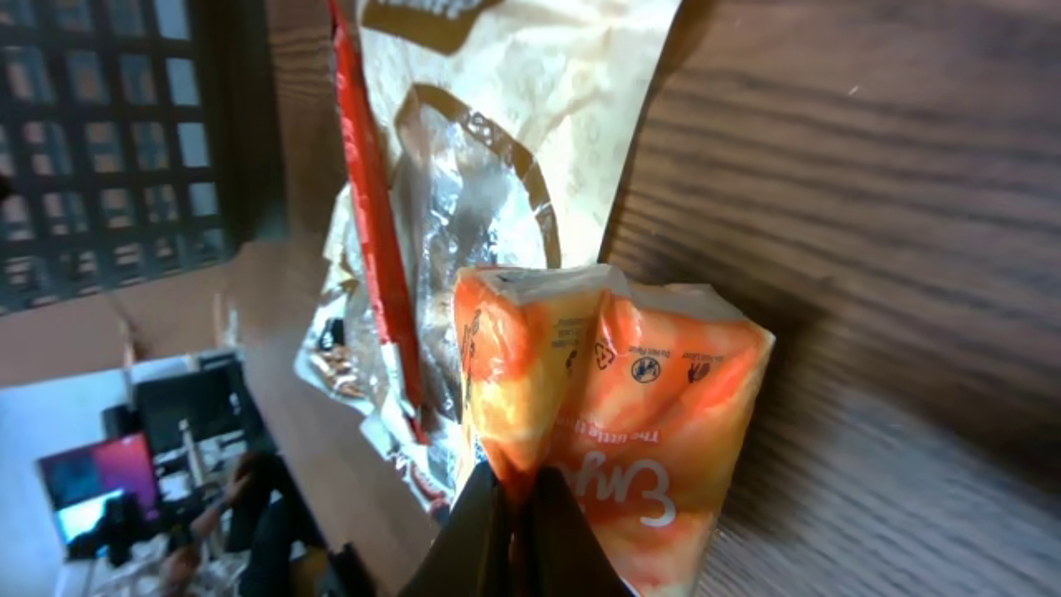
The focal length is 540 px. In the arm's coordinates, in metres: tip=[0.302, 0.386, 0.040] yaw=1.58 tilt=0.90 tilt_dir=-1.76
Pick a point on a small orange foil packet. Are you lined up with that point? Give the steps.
Small orange foil packet: pixel (617, 407)
Where the gripper would land if it went straight down: (693, 410)
Gap right in the picture ≈ 0.009 m, after correcting for the viewing angle (in raw pixels, the point is left of the landing spot)
Gap up in the picture ≈ 0.017 m
Picture right, in the arm's axes = (cos(yaw), sin(yaw)) = (cos(1.58), sin(1.58)) = (-0.009, 1.000)
Picture up, in the arm's axes = (-sin(yaw), cos(yaw)) = (-1.000, -0.009)
Move = gap right × picture right + gap up × picture up = 0.009 × (-0.009, 1.000) + 0.017 × (-1.000, -0.009) = (-0.017, 0.009) m
New position = tip + move = (0.302, 0.386) + (-0.017, 0.009) = (0.285, 0.395) m
Length of the move = √((-0.017)² + 0.009²) = 0.019 m
Lined up (within 0.02 m)? 0.019 < 0.02, so yes
